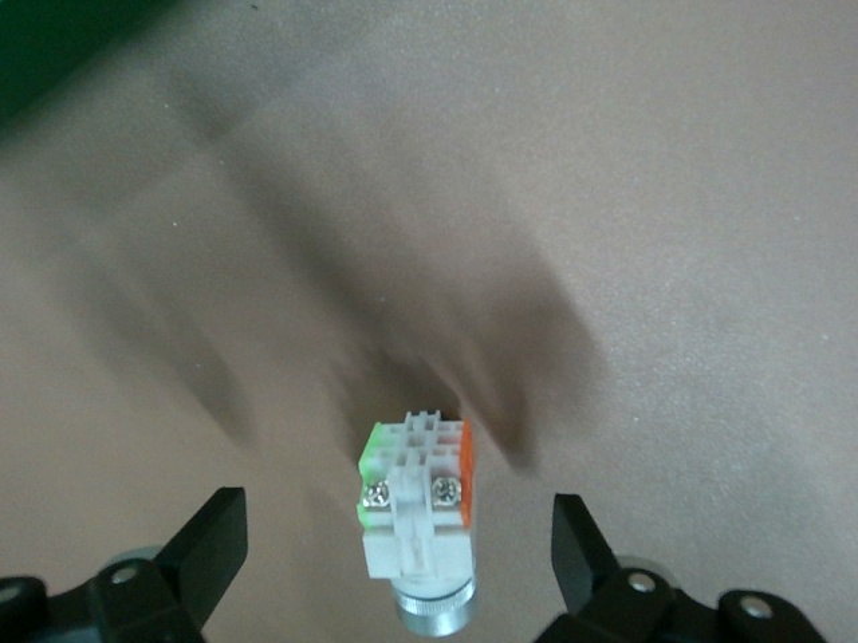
To center the green button at pixel column 418, row 516 on the gripper's axis, what sideways and vertical motion is required? Answer in cm. -> 0.7 cm to the right, 1.5 cm up
Tell me the distance from the camera to the green button at pixel column 418, row 516. Answer in cm. -> 13.7 cm
